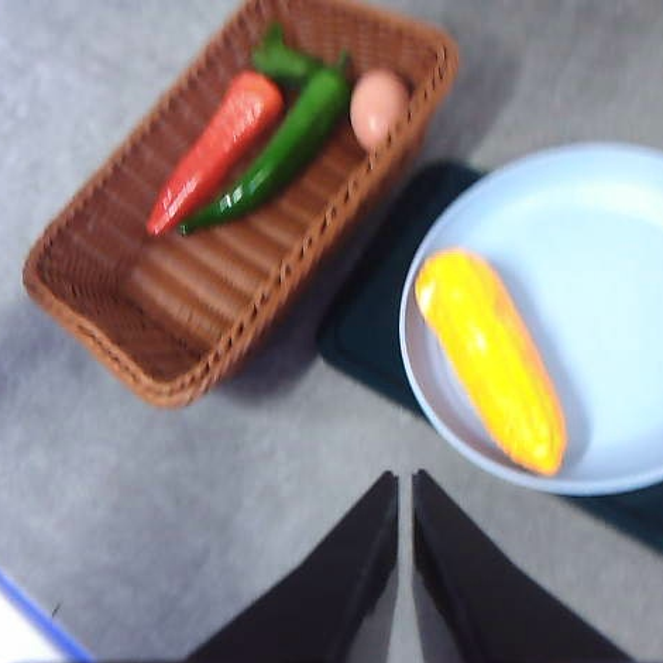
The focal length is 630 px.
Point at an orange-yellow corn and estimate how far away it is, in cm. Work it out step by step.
Position in the image: (490, 357)
Edge pixels: (437, 252), (556, 472)
Span in pixels = √((556 − 437)² + (472 − 252)²) = 250 px
Actual span ≈ 13.7 cm
Depth = focal length × actual span ÷ span in pixels = 630 × 13.7 ÷ 250 = 34.5 cm
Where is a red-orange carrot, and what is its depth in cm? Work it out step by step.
Position in the image: (215, 148)
Edge pixels: (168, 232), (269, 79)
Span in pixels = √((269 − 168)² + (232 − 79)²) = 183 px
Actual span ≈ 13.2 cm
Depth = focal length × actual span ÷ span in pixels = 630 × 13.2 ÷ 183 = 45.4 cm
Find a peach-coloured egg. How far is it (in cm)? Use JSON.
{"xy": [378, 106], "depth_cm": 41.2}
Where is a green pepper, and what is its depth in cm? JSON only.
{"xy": [271, 157], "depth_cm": 43.5}
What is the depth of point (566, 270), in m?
0.382
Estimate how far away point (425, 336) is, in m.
0.379
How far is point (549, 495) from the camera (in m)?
0.342
